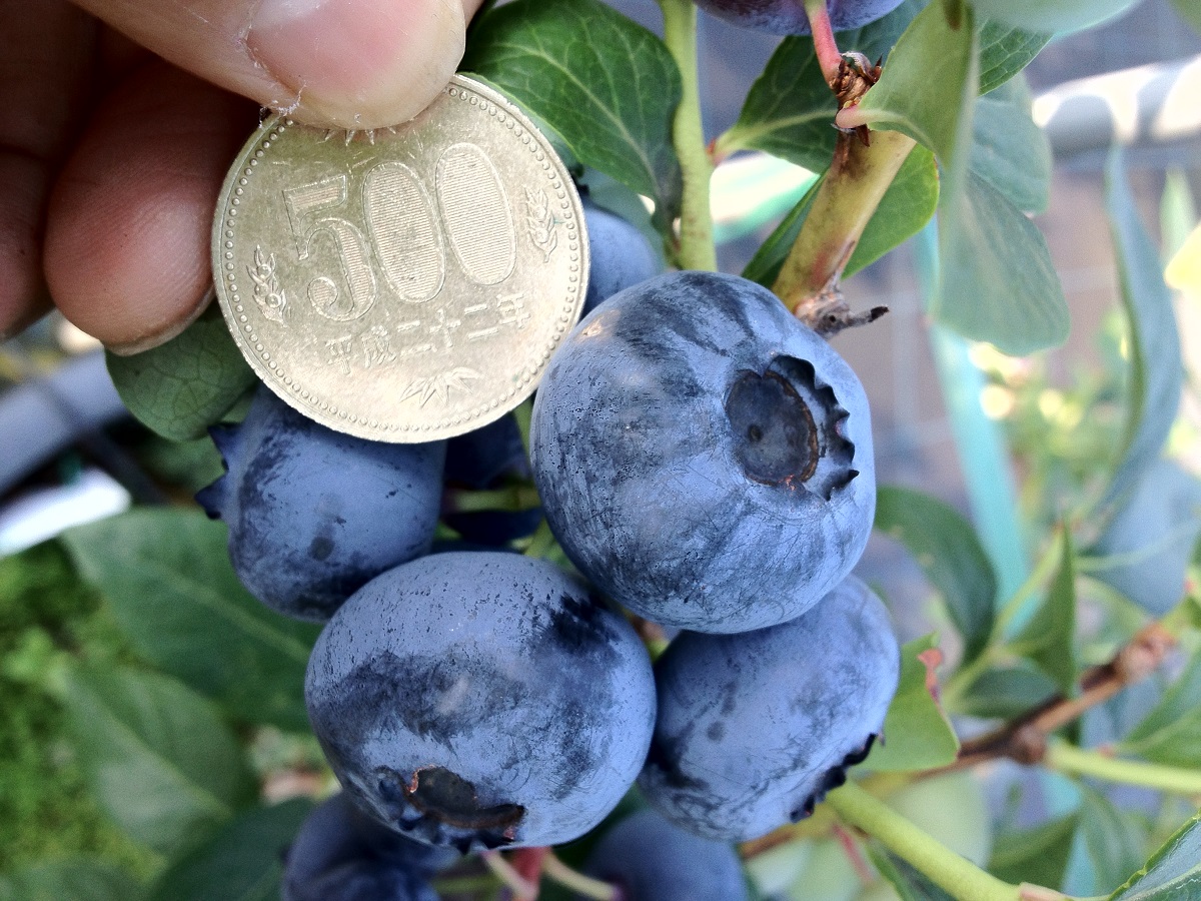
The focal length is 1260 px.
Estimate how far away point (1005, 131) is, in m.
0.10
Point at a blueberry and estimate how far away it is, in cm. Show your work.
Pixel: (704, 456)
Endpoints: (603, 304), (805, 607)
Apparent size = sqrt((805 - 603)**2 + (607 - 304)**2) = 364 px
Physical size ~ 2.3 cm
Distance from the camera = focal length * physical size / apparent size = 1260 * 2.3 / 364 = 8.0 cm
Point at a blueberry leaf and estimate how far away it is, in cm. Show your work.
Pixel: (1145, 343)
Endpoints: (1112, 510), (1116, 152)
Apparent size = sqrt((1116 - 1112)**2 + (510 - 152)**2) = 358 px
Physical size ~ 3.4 cm
Distance from the camera = focal length * physical size / apparent size = 1260 * 3.4 / 358 = 12.0 cm
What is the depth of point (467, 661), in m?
0.08
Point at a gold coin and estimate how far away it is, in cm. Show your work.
Pixel: (403, 266)
Endpoints: (220, 295), (583, 238)
Apparent size = sqrt((583 - 220)**2 + (295 - 238)**2) = 367 px
Physical size ~ 2.8 cm
Distance from the camera = focal length * physical size / apparent size = 1260 * 2.8 / 367 = 9.6 cm
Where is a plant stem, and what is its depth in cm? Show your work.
Pixel: (839, 215)
Endpoints: (788, 306), (889, 131)
Apparent size = sqrt((889 - 788)**2 + (306 - 131)**2) = 202 px
Physical size ~ 1.3 cm
Distance from the camera = focal length * physical size / apparent size = 1260 * 1.3 / 202 = 8.1 cm
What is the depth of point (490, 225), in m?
0.10
